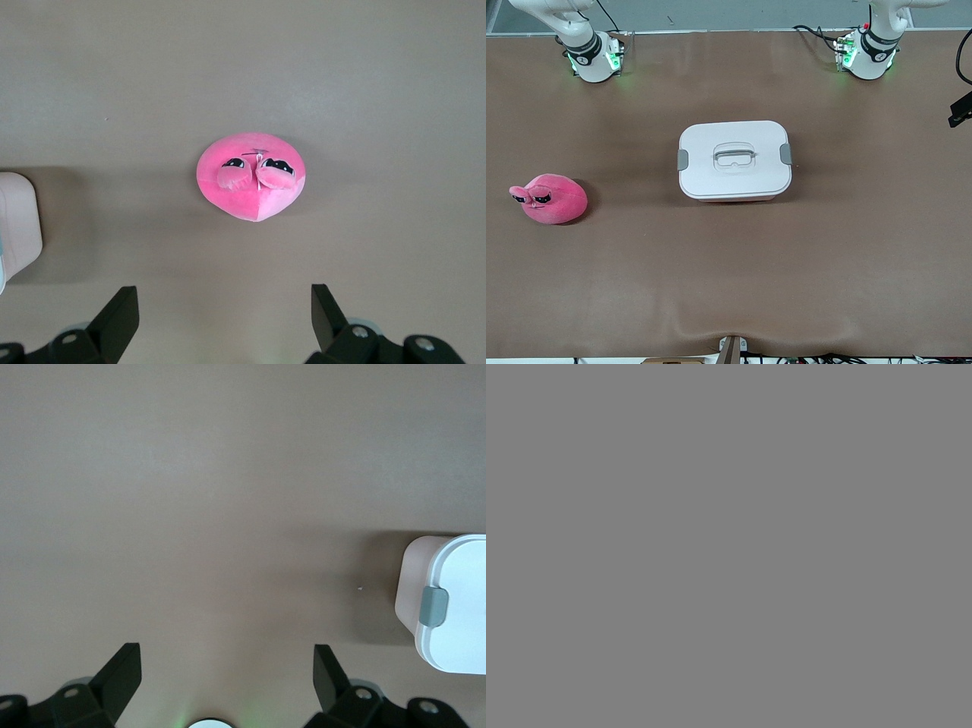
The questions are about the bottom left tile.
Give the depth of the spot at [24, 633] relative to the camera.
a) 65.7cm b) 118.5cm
a

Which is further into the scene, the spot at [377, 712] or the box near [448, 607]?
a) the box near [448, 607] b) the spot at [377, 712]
a

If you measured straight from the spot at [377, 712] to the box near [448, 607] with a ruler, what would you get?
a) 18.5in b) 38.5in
a

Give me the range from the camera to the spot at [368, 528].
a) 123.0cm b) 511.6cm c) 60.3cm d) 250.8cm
c

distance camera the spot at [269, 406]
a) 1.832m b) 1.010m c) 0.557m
c

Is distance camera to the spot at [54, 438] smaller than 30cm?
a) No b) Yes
a

